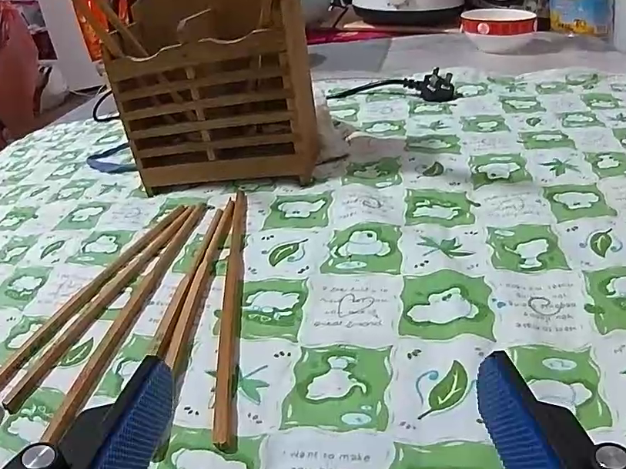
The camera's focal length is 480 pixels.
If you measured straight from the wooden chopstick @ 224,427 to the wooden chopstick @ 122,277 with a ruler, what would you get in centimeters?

13.9

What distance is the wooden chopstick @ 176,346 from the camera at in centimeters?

21.5

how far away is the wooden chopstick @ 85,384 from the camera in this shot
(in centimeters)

20.1

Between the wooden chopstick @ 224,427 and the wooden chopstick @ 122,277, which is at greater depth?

wooden chopstick @ 122,277

